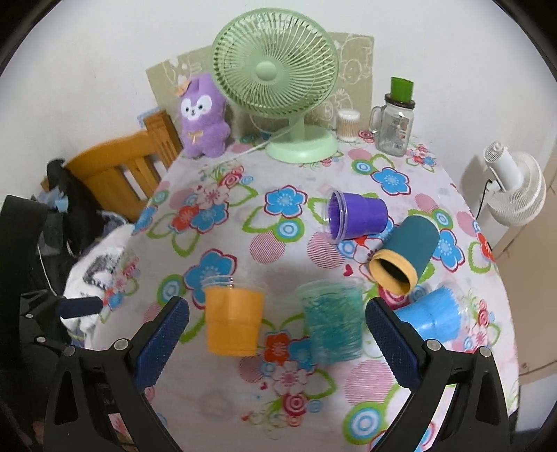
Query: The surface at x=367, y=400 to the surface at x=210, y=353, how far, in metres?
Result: 0.197 m
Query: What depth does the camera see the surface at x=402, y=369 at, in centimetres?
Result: 6.4 cm
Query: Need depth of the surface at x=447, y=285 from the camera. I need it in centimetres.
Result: 23.4 cm
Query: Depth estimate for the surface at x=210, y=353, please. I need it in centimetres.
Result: 23.1 cm
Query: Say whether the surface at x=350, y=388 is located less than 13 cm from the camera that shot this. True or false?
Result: false
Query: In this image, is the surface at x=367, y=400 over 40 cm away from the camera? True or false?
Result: false
